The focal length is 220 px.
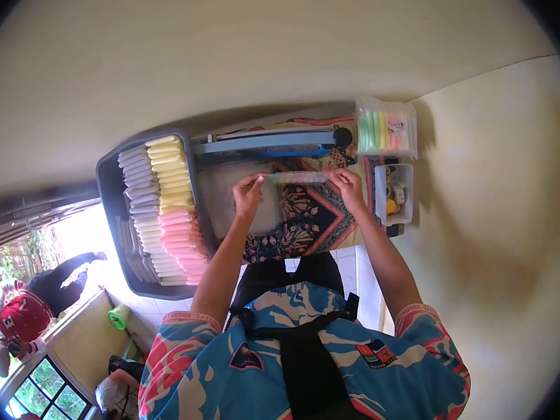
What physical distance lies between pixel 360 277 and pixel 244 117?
1409 mm

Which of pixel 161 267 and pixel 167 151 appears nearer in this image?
pixel 167 151

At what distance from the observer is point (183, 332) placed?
0.278 meters

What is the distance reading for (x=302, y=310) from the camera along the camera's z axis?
1.307 ft

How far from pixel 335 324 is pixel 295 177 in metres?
0.385

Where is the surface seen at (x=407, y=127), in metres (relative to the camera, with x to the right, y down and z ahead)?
(0.375, -0.239, 0.517)

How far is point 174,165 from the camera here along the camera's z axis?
523mm

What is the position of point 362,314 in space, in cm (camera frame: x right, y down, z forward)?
(67.5, 83.7, 149.4)

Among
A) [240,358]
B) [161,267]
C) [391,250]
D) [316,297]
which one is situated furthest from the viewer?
[161,267]

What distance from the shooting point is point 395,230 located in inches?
29.02

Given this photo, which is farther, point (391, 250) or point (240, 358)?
point (391, 250)

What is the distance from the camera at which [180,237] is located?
52.7 centimetres

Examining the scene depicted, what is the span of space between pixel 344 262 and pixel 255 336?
1312 millimetres

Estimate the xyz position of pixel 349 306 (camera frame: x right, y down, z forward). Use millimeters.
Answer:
(193, 265, 530)

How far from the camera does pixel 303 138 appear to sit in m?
0.494

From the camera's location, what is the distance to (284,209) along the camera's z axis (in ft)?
2.304

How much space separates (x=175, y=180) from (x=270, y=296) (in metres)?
0.394

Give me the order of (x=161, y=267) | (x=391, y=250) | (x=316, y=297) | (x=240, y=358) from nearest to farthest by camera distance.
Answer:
1. (x=240, y=358)
2. (x=391, y=250)
3. (x=316, y=297)
4. (x=161, y=267)

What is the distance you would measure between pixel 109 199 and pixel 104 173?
0.286ft

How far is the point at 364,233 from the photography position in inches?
19.68

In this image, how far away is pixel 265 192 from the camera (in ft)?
2.241

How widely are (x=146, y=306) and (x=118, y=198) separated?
4.973 ft
